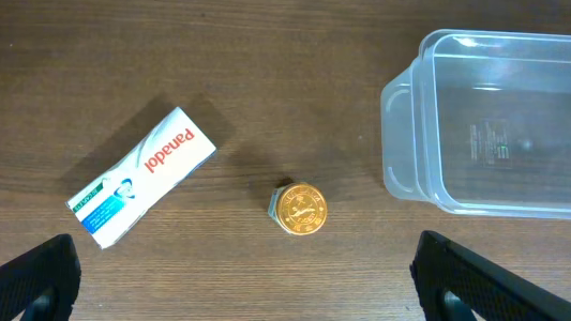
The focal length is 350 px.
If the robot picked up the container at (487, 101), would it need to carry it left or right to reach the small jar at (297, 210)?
left
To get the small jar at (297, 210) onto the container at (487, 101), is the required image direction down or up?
up
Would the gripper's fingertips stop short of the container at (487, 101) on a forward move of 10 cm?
Yes
